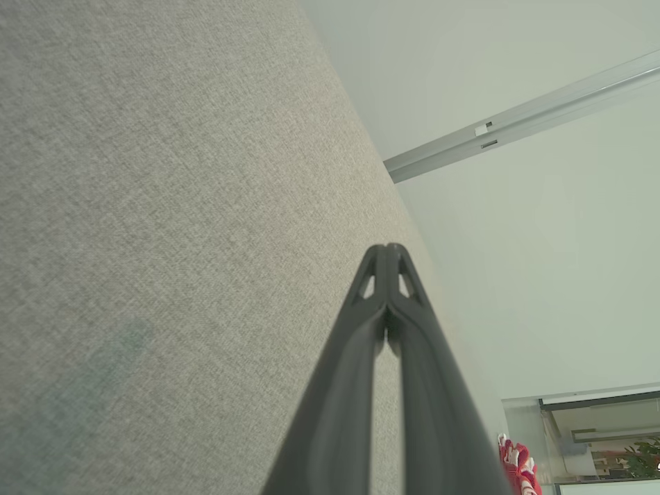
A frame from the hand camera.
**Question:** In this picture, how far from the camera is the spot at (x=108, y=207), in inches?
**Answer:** 5.7

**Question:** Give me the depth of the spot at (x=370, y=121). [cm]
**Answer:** 71.8

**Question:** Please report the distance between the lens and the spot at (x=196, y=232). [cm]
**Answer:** 17.3

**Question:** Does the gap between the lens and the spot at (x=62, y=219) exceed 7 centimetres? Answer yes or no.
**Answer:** yes

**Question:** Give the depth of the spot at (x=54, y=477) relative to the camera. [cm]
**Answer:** 11.7

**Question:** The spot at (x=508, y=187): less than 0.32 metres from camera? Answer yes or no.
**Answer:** no

